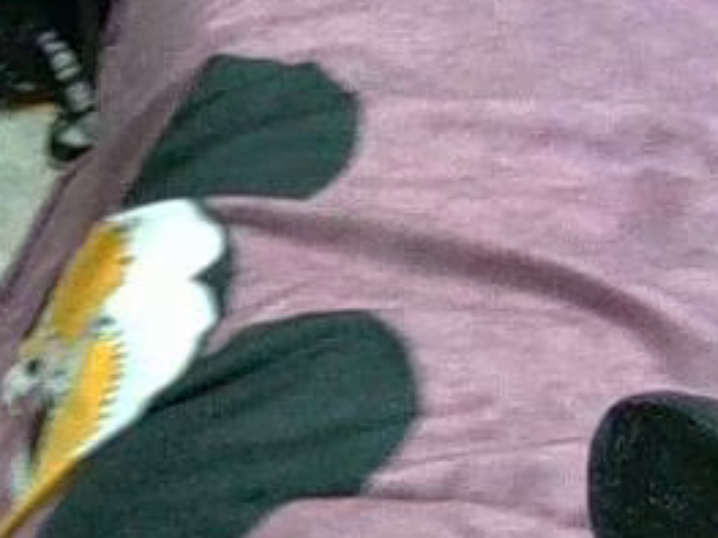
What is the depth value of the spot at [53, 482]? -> 0.290 metres.
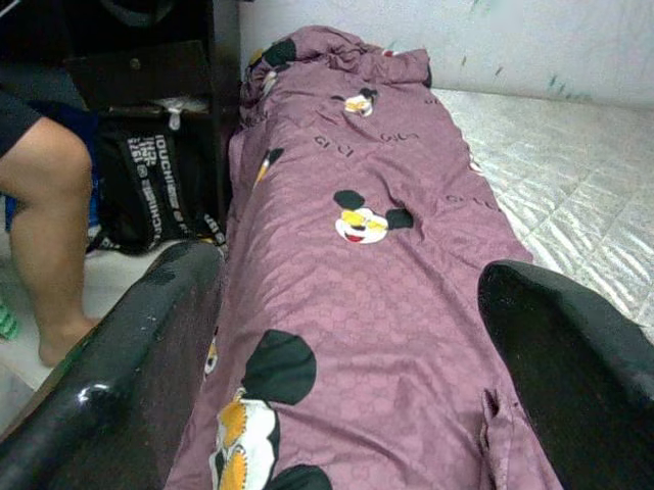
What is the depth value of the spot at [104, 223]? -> 1.099 metres.
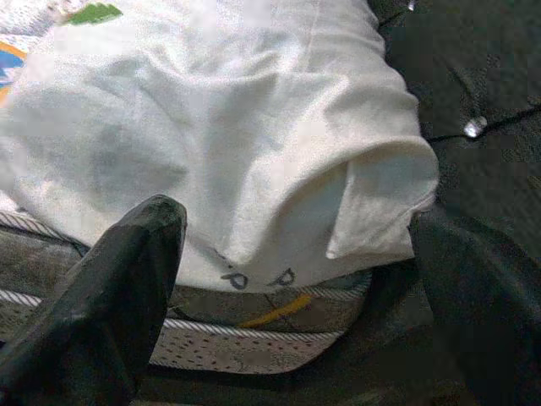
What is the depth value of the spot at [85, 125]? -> 0.231 metres.
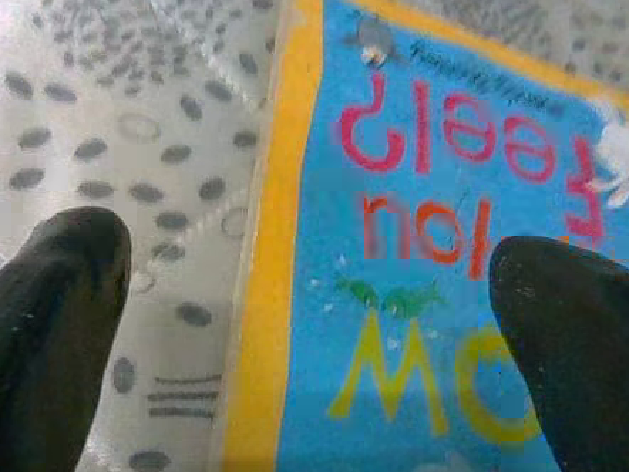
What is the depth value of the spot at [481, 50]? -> 0.217 metres.
